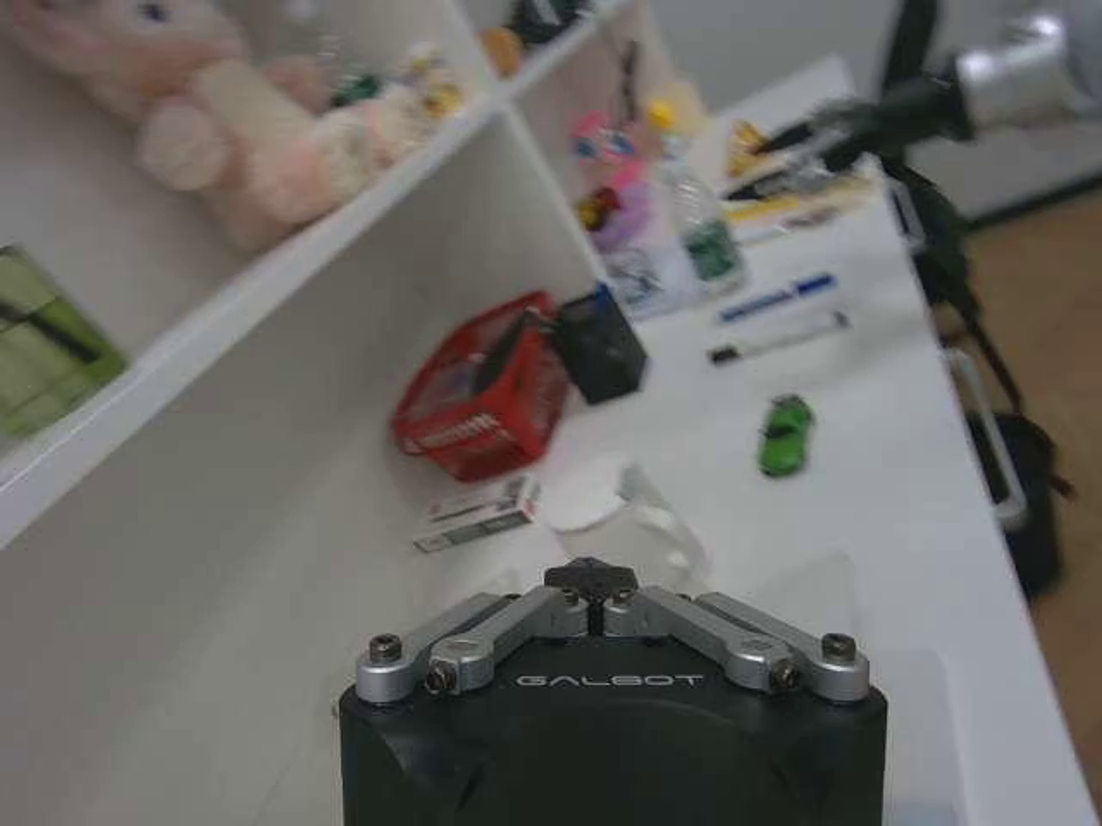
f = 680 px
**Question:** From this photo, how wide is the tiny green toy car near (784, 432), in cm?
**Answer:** About 3.6cm.

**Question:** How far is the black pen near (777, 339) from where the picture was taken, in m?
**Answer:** Maybe 0.712m.

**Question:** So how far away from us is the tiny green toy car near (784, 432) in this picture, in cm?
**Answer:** It's roughly 57.0cm from the lens.

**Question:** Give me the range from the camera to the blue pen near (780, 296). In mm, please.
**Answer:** The blue pen near (780, 296) sits about 776mm away.

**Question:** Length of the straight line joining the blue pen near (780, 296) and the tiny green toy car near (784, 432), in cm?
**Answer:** ~26.5cm

